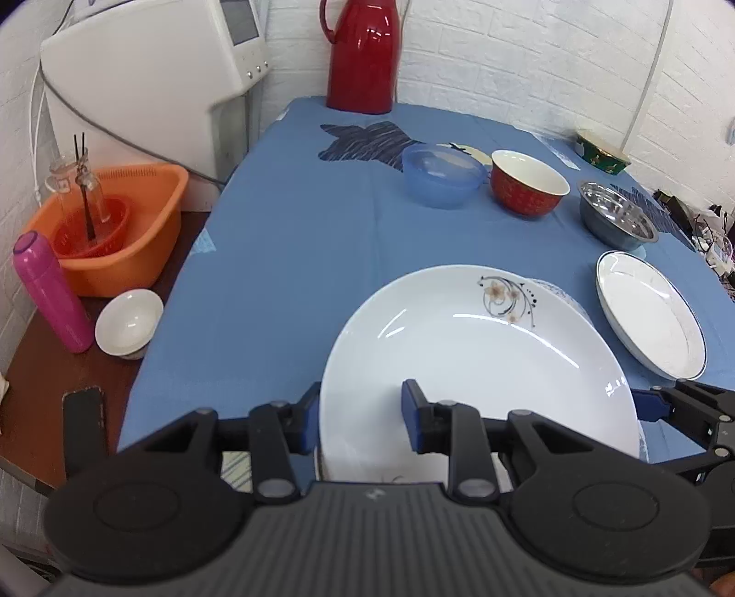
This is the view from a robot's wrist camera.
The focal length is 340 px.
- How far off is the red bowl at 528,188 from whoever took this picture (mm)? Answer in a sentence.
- From the viewpoint of this photo, the red bowl at 528,188 is 349 millimetres away.
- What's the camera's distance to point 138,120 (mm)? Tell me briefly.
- The camera sees point 138,120 at a depth of 439 millimetres.
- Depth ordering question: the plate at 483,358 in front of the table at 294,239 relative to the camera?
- Yep.
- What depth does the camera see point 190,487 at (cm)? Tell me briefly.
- The distance between the lens and point 190,487 is 5.4 centimetres.
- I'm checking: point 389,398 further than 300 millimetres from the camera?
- Nope.
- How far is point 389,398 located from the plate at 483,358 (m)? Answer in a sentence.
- In the real scene, point 389,398 and the plate at 483,358 are separated by 0.064 metres, point to point.
